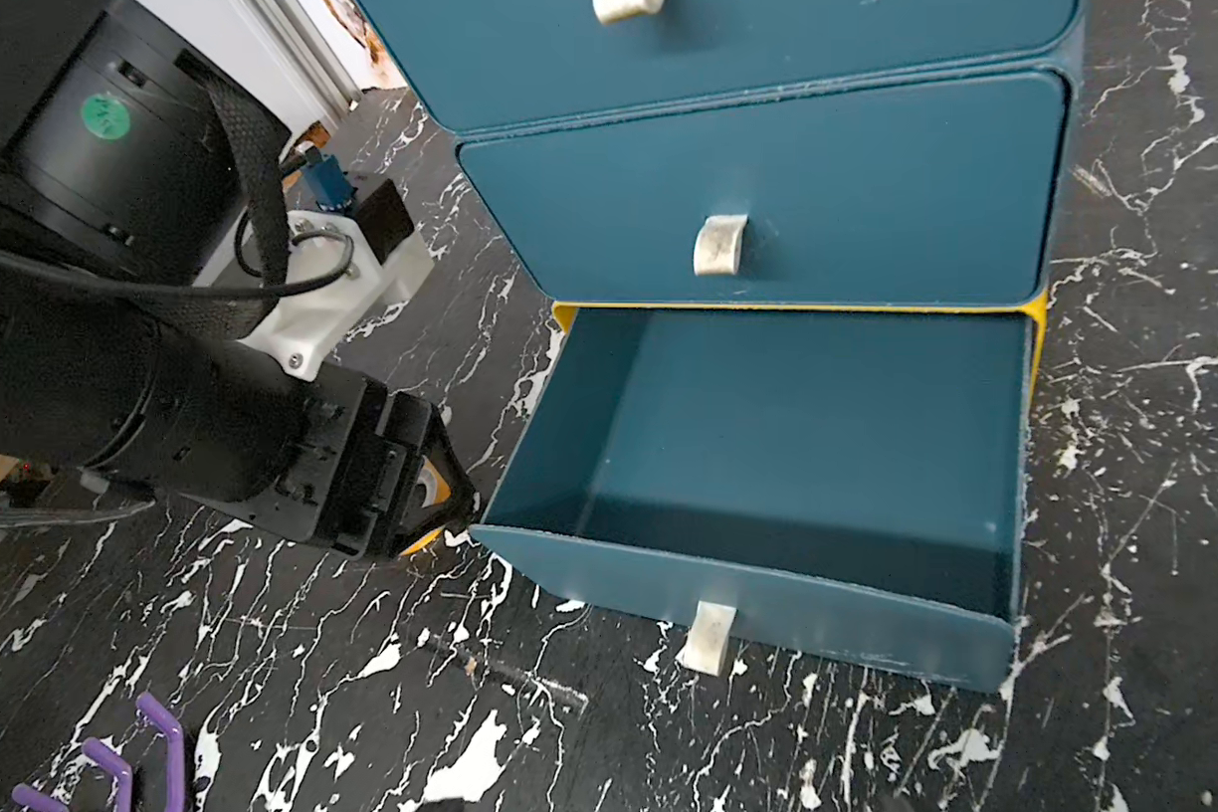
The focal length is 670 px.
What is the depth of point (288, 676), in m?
0.33
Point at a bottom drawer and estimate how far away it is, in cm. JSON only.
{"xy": [759, 461], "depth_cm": 29.8}
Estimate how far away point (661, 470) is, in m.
0.31
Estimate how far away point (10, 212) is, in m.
0.17
